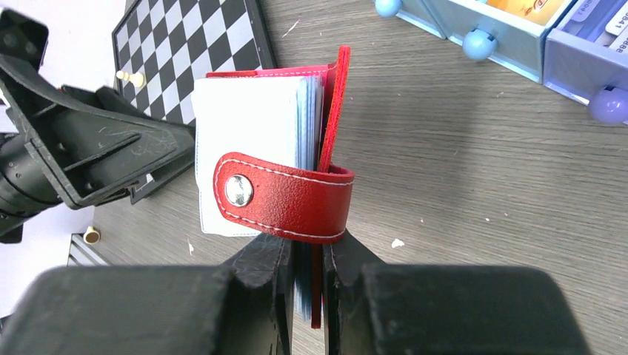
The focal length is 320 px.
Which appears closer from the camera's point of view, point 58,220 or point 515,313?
point 515,313

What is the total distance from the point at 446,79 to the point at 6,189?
1.075 ft

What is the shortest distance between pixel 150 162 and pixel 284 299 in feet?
0.562

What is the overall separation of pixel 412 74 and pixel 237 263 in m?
0.225

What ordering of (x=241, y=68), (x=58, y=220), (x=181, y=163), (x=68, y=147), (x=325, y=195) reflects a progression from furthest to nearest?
(x=58, y=220) > (x=241, y=68) > (x=181, y=163) > (x=68, y=147) > (x=325, y=195)

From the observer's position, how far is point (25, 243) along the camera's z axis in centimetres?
58.9

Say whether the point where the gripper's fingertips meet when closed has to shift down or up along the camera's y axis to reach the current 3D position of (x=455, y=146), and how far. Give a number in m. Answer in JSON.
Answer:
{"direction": "up", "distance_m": 0.041}

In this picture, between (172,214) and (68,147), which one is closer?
(68,147)

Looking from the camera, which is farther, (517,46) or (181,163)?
(181,163)

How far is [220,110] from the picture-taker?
103 mm

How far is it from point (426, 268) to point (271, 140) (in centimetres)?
7.3

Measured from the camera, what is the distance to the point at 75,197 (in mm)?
195

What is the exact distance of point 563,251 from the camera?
0.192m

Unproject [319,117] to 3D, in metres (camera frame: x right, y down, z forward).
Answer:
(0.001, -0.020, 0.104)

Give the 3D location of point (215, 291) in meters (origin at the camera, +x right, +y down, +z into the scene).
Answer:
(-0.011, 0.013, 0.037)

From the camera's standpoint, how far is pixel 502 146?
8.45 inches

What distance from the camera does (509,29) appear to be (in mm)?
156

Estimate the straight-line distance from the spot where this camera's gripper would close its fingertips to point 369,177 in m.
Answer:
0.132

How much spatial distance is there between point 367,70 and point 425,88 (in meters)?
0.056

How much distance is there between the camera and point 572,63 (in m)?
0.150

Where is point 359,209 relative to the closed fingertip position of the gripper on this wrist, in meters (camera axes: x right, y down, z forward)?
(0.041, 0.010, 0.125)

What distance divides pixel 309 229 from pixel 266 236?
0.017 metres

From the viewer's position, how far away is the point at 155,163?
0.695 ft

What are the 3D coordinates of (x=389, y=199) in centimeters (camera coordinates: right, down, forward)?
(6.0, 1.7, 25.9)

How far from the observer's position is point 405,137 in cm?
25.5

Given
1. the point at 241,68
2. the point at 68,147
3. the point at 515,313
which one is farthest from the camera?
the point at 241,68

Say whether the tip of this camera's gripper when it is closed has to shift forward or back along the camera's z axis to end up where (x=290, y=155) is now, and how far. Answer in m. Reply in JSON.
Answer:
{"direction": "back", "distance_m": 0.051}
